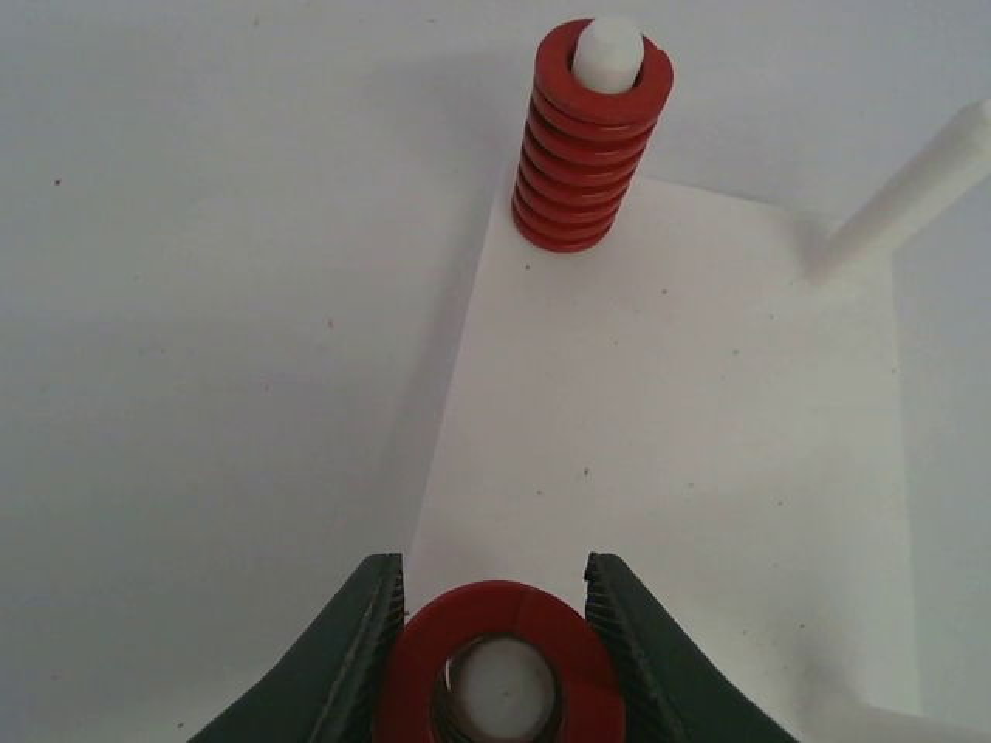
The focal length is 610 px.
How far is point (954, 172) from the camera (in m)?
0.13
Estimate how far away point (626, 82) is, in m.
0.12
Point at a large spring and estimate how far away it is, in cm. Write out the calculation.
Pixel: (586, 138)
Edges: (527, 120), (640, 158)
Span in the image = √((640 − 527)² + (158 − 120)²) = 119 px
Real span ≈ 2.7 cm
Distance = focal length × real span / span in the image = 610 × 2.7 / 119 = 13.8 cm
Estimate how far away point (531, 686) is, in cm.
8.2
